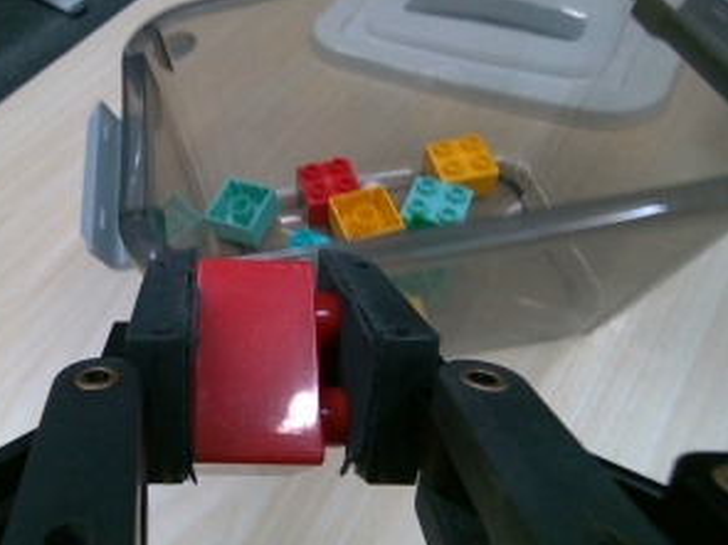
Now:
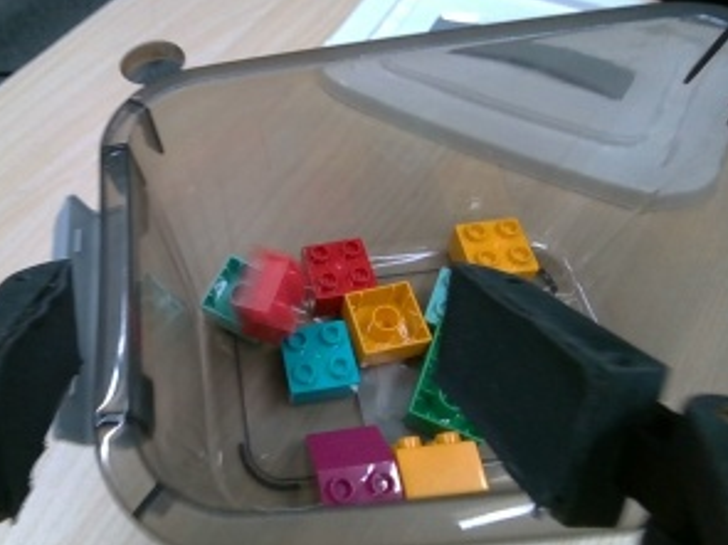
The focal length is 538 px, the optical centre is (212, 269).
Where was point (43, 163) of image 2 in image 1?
[76, 130]
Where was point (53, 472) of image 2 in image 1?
hidden
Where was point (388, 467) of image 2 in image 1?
hidden
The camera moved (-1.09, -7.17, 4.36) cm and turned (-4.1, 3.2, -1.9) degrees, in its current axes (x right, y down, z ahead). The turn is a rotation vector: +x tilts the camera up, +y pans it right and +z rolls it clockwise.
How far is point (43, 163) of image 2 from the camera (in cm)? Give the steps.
Same point in image 1: (76, 130)
Lens distortion: small
With the camera's turn undone = (76, 130) rotated by (4.1, -3.2, 1.9) degrees = (46, 80)
Parallax in y = 80 - 163 = -83 px
Pixels from centre = 80 - 269 = -189 px
Depth = (focal length * move down - pixels from centre * move ahead) / parallax = (538 * (-7.17) - (-189) * 4.36) / (-83) = (-3857.46 - (-824.04)) / (-83) = -3033.42 / (-83) = 36.5 cm
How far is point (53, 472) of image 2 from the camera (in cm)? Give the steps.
Same point in image 1: hidden, so can't triangulate
Depth ≈ 25.9 cm
